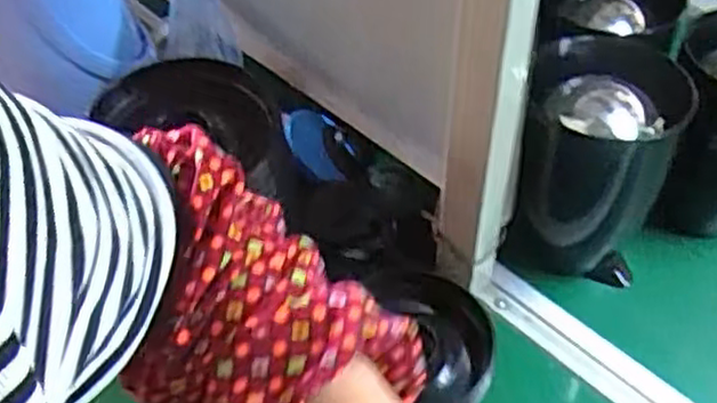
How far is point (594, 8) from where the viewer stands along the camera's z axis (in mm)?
697

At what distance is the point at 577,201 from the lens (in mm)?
659

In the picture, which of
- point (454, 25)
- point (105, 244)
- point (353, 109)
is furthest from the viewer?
point (353, 109)

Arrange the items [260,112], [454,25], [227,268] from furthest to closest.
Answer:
[454,25] → [260,112] → [227,268]

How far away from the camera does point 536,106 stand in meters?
0.612

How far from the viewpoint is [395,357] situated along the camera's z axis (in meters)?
0.384

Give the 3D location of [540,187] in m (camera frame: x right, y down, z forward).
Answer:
(0.157, -0.012, 0.672)

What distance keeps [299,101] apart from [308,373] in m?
0.477

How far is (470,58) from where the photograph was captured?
68.4 cm

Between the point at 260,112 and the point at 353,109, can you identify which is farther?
the point at 353,109

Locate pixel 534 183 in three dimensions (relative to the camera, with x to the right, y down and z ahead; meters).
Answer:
(0.152, -0.016, 0.671)

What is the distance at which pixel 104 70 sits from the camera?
2.198ft

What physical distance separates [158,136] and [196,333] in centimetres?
10.7

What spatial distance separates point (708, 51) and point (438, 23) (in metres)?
0.231

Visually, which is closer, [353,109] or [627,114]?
[627,114]

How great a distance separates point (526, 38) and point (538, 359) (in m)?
0.265

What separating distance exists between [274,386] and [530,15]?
0.325 m

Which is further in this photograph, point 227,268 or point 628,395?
point 628,395

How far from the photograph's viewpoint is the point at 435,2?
0.649 metres

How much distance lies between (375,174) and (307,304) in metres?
0.413

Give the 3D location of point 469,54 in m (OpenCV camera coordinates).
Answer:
(0.097, -0.129, 0.681)

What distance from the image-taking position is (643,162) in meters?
0.591

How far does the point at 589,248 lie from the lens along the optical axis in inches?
26.99
